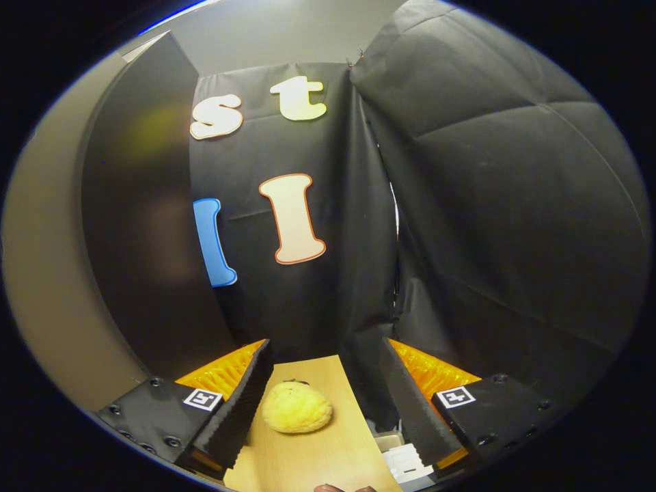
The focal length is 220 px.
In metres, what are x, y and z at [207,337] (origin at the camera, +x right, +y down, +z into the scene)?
(-0.243, 0.209, 0.357)

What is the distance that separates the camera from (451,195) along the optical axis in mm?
394

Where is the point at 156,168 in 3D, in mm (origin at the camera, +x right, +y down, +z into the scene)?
(-291, -153, 264)

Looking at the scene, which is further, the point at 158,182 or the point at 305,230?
the point at 305,230

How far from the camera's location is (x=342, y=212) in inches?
28.43

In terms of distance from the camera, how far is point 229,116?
23.06 inches

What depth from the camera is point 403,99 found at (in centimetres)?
41.6

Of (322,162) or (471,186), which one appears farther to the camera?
(322,162)

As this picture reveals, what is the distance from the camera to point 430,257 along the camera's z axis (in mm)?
531

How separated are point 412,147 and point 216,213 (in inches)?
22.54

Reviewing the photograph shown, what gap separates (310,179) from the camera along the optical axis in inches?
26.68

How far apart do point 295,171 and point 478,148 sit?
21.19 inches

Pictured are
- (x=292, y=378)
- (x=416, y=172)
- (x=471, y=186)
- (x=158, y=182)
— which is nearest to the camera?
(x=158, y=182)

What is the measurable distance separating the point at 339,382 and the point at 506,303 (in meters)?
0.52

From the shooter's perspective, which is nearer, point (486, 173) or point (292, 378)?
point (486, 173)

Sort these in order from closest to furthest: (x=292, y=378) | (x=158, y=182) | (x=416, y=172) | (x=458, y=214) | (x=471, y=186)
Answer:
(x=158, y=182)
(x=471, y=186)
(x=458, y=214)
(x=416, y=172)
(x=292, y=378)

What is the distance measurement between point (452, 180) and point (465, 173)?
0.04m

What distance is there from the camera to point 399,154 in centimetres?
54.2

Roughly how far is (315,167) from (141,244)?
0.58 metres

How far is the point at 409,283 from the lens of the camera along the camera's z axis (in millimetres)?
686

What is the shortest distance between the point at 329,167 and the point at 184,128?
1.557 feet

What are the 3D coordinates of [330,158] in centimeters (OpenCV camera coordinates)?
(0.9, -33.6, 68.9)

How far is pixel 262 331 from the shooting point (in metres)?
0.67
